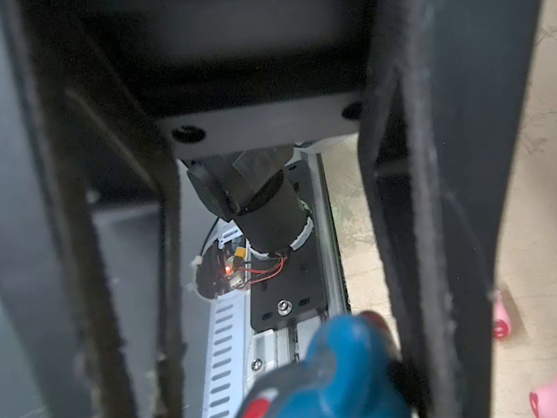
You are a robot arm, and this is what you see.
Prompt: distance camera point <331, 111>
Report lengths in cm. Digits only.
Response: 10.4

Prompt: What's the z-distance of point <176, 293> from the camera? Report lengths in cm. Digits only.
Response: 9.2

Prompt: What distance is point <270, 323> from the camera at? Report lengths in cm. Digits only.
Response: 38.3

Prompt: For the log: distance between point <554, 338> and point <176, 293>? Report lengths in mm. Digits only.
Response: 271

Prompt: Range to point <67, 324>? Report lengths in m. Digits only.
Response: 0.056

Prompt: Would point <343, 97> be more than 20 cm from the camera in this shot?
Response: no

